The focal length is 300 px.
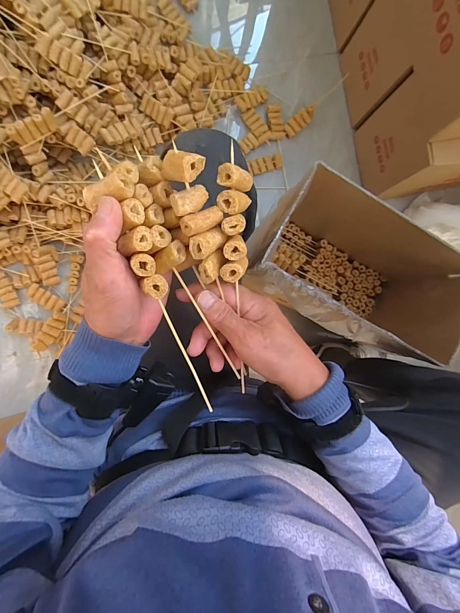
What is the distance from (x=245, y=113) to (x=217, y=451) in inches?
31.56

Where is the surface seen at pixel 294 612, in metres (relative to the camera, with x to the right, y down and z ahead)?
(0.036, 0.170, 0.168)

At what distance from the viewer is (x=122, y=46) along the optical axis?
2.185 ft

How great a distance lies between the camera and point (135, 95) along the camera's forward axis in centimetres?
72.7

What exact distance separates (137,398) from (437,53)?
0.75 metres

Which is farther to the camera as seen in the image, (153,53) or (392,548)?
(153,53)

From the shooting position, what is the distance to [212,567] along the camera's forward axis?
19.0 centimetres

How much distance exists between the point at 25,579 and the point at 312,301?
0.46 metres

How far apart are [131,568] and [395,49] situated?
92.2 centimetres

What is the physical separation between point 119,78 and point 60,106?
0.492ft

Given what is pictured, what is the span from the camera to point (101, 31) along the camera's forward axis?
64.8 cm

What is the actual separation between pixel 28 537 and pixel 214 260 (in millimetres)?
264

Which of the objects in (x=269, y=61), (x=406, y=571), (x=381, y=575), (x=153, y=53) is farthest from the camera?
(x=269, y=61)

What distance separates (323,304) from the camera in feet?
1.67

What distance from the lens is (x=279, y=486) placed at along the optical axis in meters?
0.26

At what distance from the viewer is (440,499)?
38.7 cm

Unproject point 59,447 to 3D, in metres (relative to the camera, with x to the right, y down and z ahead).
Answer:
(-0.152, 0.126, 0.269)

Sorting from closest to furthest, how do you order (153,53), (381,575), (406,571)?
1. (381,575)
2. (406,571)
3. (153,53)

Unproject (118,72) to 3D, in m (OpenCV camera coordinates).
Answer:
(-0.244, -0.513, 0.662)

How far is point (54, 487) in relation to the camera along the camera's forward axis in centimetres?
27.2

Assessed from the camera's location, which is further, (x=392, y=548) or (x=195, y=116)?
(x=195, y=116)

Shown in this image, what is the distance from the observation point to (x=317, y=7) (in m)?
0.80

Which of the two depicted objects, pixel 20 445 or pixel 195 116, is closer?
pixel 20 445
